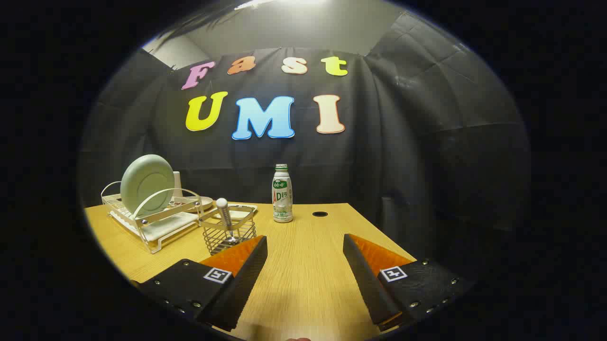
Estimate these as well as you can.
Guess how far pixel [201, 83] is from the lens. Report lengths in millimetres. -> 775 mm.
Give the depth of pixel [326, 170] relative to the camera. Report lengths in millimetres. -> 834 mm.
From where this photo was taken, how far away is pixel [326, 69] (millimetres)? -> 858 mm.
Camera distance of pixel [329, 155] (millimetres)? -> 838 mm.
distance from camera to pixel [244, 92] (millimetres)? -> 807 mm.
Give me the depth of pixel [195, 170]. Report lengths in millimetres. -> 757 mm.
